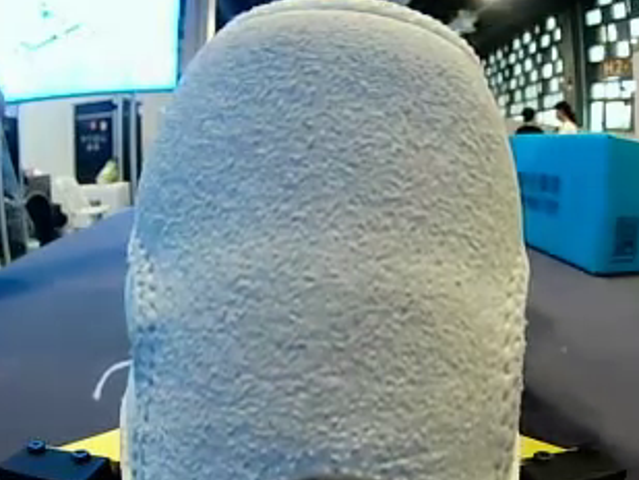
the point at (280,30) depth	7 centimeters.
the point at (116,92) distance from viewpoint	168 centimeters.
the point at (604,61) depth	492 centimeters.
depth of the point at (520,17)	586 centimeters.
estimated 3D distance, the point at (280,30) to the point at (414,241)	4 centimeters.
